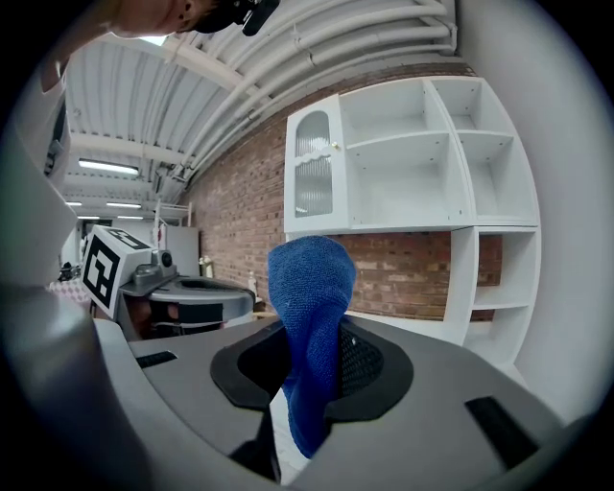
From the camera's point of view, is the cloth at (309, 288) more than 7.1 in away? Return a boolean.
False

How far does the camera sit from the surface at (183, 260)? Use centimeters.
Approximately 166.1 cm.

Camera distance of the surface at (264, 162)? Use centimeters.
Approximately 116.2 cm.

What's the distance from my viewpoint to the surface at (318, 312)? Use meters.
Approximately 0.083 m.

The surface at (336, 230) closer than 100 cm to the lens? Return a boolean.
True

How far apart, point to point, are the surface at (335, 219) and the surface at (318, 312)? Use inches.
Approximately 17.6 in.

